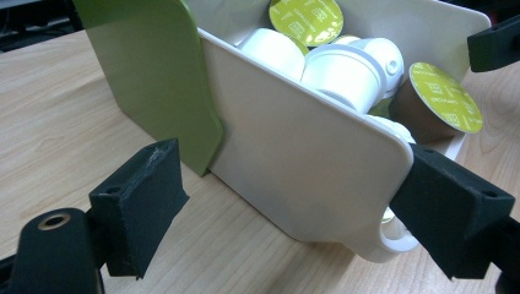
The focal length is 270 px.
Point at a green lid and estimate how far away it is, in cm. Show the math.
Pixel: (308, 20)
Edge pixels: (272, 23), (342, 23)
Size in the image = 342 - 272 = 70 px
True size ≈ 5.1 cm
Distance = focal length × true size / size in the image = 270 × 5.1 / 70 = 19.7 cm
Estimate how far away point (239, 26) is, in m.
0.191
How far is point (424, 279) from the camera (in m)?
0.159
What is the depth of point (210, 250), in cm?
16.6
